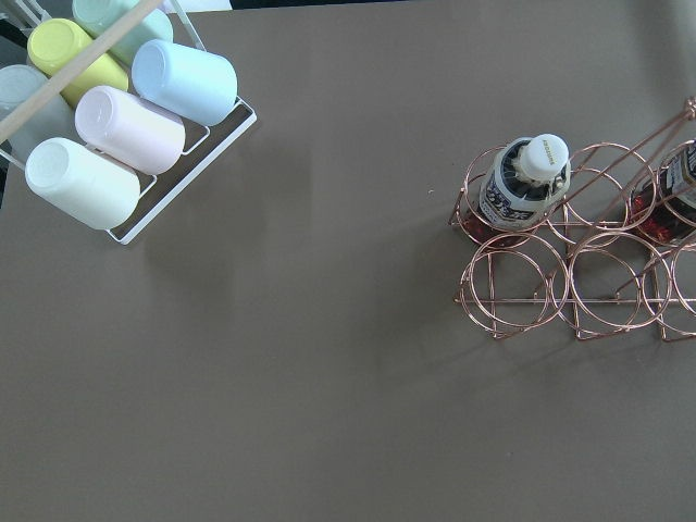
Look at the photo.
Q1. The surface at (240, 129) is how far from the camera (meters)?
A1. 0.631 meters

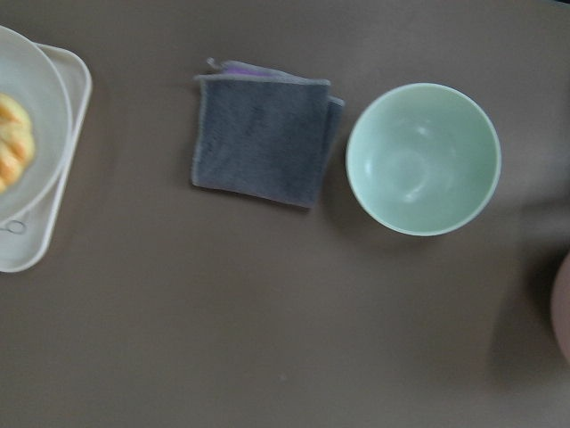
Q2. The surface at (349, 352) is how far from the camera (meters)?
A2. 0.404 meters

